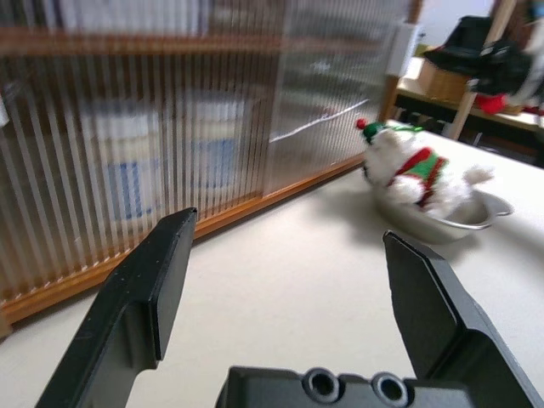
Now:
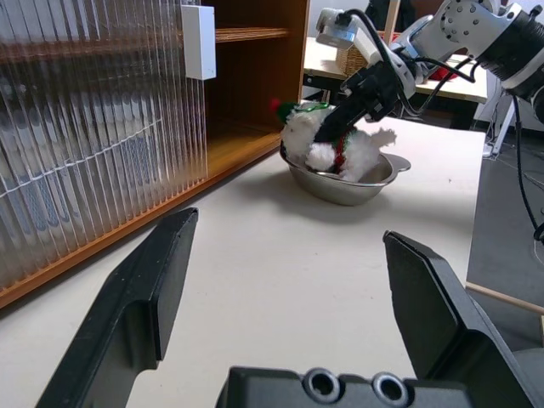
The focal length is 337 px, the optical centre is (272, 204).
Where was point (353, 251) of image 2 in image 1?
hidden
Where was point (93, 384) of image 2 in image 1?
on the gripper
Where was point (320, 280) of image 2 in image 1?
hidden
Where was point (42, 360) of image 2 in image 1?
hidden
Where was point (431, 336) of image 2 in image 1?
on the gripper
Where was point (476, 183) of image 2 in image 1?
out of view
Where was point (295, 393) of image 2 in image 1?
on the gripper
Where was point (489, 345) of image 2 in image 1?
on the gripper
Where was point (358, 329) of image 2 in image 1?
hidden
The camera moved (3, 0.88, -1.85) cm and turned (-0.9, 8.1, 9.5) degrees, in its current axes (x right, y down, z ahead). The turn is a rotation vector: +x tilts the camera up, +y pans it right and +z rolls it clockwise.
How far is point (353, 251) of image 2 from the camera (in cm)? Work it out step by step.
In image 1: hidden, so can't triangulate
Estimated depth ≈ 30.2 cm
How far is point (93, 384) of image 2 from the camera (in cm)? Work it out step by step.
In image 1: it moves with the camera, so can't triangulate
Estimated depth ≈ 5.6 cm
